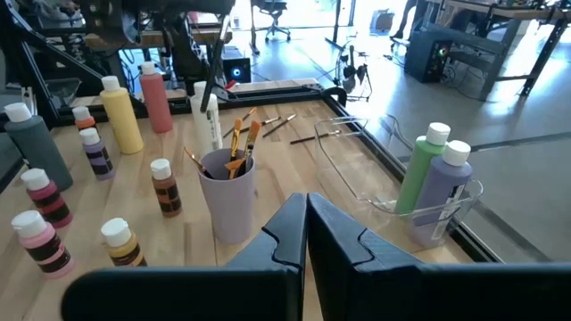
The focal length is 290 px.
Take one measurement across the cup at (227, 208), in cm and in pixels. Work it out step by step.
Physical size ≈ 14.3 cm
Edges: (227, 148), (227, 242)
Size in pixels = 242 − 148 = 94 px
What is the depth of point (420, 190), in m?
0.423
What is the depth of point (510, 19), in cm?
260.2
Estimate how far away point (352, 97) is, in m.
2.756
